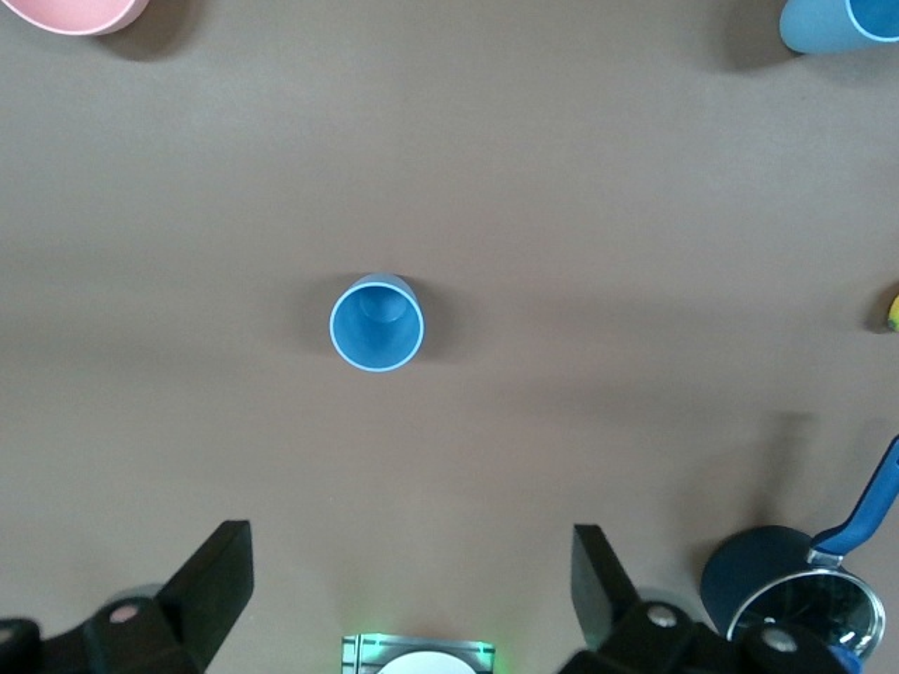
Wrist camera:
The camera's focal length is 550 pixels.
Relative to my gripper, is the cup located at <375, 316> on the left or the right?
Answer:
Left.
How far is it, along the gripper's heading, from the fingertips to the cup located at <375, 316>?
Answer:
~0.401m.
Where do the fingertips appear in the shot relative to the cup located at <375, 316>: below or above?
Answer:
Below.
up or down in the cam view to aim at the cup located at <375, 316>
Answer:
Up.
